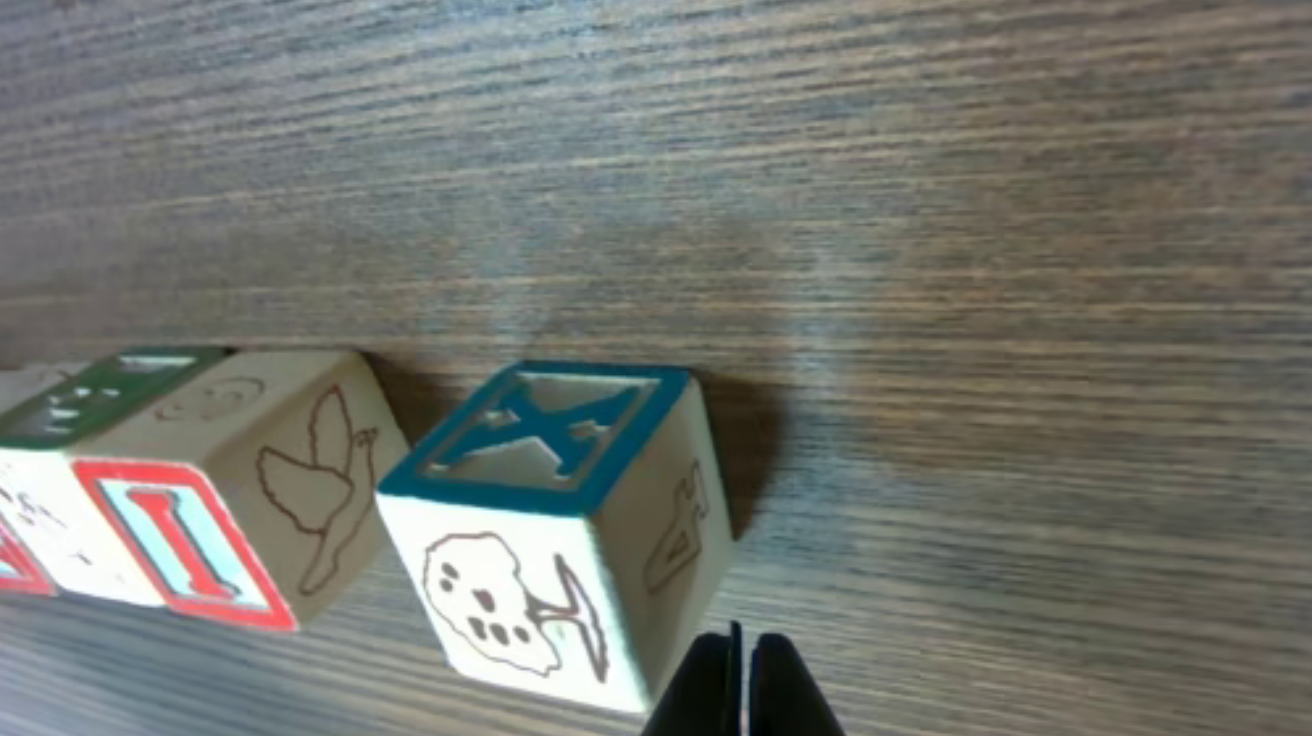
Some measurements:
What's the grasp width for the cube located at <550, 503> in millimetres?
roughly 42 mm
